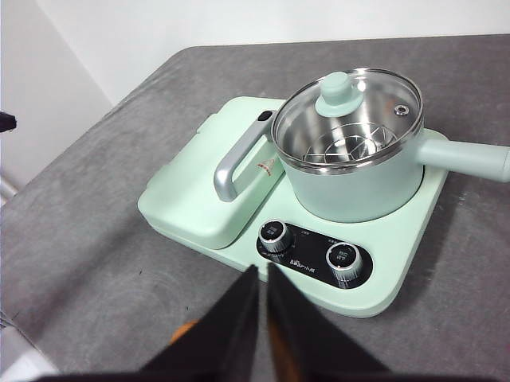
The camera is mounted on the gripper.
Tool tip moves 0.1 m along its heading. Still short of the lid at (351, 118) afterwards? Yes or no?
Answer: yes
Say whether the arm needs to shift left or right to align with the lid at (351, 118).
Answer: right
